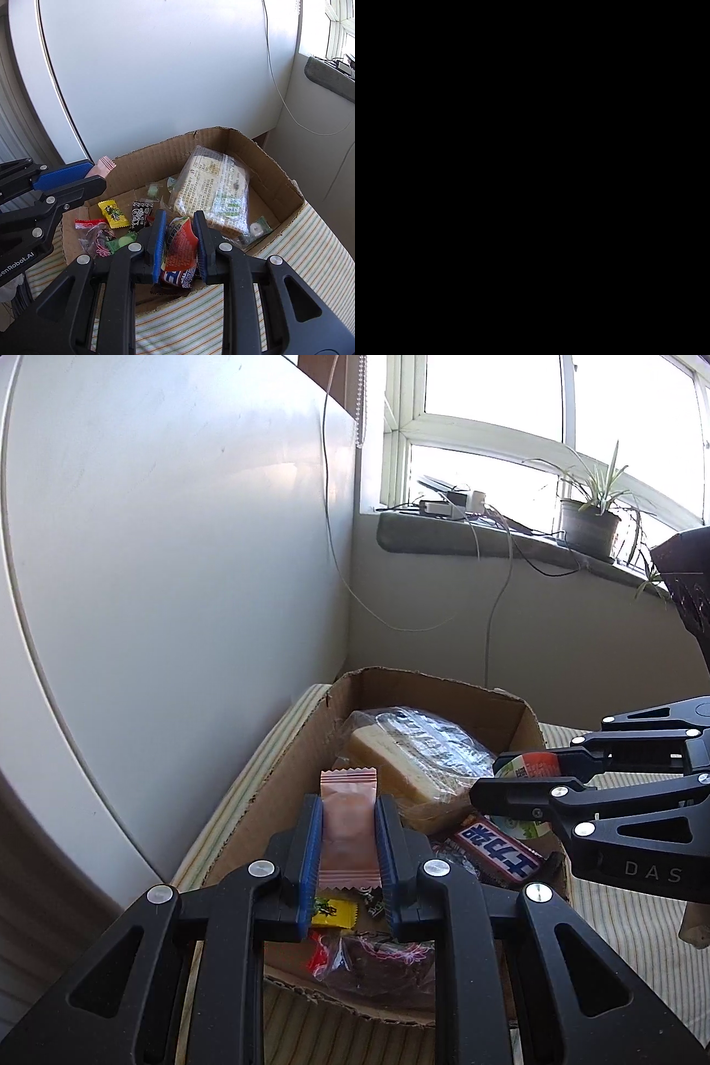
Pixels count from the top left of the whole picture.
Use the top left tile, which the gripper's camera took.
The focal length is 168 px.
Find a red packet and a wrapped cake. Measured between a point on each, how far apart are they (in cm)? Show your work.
Red packet: at (180, 246), depth ≈ 9.1 cm
Wrapped cake: at (212, 188), depth ≈ 17.4 cm
Gap in the image plane ≈ 4.3 cm
Depth gap = 17.4 − 9.1 = 8.3 cm
Total distance = √(gap in the image plane² + depth gap²) = √(4.3² + 8.3²) = 9.3 cm
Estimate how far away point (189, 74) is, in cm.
25.5
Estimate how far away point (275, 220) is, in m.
0.198
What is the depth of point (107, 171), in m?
0.130
